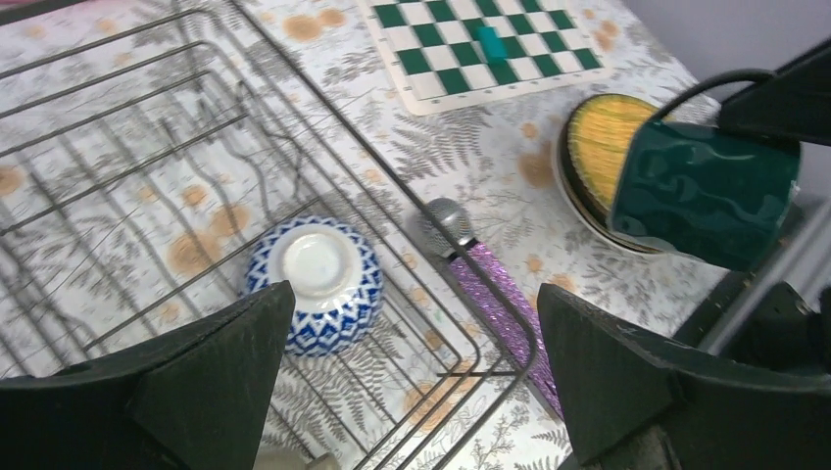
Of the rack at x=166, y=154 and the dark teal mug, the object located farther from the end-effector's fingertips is the rack.
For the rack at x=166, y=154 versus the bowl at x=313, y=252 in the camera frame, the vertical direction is up.
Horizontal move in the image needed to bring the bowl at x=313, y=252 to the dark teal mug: right.
